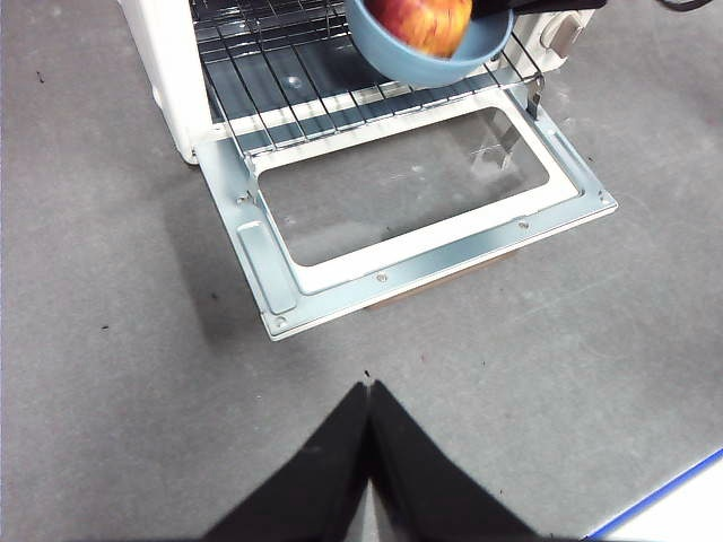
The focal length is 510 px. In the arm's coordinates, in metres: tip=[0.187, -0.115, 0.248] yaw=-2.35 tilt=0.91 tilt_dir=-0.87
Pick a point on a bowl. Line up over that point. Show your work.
Bowl: at (414, 63)
Going straight down, the gripper lands at: (331, 514)
Error right in the image: about 0.039 m
Error up in the image: about 0.256 m
Image right, in the arm's axes = (cos(yaw), sin(yaw)) = (cos(-2.35), sin(-2.35)) = (-0.703, -0.711)
Image up, in the arm's axes = (-sin(yaw), cos(yaw)) = (0.711, -0.703)
Move = error right * image right + error up * image up = 0.039 * (-0.703, -0.711) + 0.256 * (0.711, -0.703) = (0.155, -0.208) m
Target = tip + move = (0.187, -0.115) + (0.155, -0.208) = (0.342, -0.323) m
Distance to move = sqrt(0.155^2 + (-0.208)^2) = 0.259 m
Lined up already (within 0.02 m)? 0.259 >= 0.02, so no
